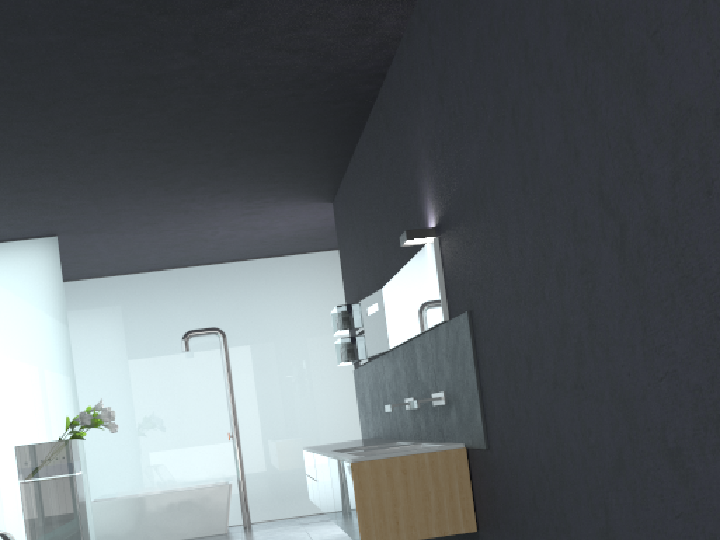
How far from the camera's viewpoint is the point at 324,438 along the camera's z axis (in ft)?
58.5

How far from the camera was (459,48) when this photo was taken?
6.69m

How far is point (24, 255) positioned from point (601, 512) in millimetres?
10231

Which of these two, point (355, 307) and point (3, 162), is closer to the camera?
point (3, 162)

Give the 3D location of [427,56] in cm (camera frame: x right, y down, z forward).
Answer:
(40, -127, 762)

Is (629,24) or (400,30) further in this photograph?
(400,30)

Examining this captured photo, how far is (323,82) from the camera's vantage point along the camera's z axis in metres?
9.25

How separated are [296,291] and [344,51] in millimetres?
9717

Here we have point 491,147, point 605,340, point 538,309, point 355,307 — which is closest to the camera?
point 605,340

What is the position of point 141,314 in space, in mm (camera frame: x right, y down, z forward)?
(-3126, 647, 17810)

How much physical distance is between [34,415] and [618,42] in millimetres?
10790

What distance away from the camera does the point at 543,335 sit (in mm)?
5579

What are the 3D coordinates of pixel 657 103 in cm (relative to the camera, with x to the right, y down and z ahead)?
(92, -51, 392)

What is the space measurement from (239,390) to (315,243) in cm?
242

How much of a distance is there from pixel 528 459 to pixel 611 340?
1663 millimetres

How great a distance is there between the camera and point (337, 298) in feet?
59.5

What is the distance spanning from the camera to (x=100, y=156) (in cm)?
1062

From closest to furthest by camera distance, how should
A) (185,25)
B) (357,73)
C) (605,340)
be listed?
1. (605,340)
2. (185,25)
3. (357,73)

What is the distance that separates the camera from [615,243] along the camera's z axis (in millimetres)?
4454

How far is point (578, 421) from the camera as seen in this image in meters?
5.15

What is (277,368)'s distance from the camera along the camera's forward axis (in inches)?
705

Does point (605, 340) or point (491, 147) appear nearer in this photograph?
point (605, 340)

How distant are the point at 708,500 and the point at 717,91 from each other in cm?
124
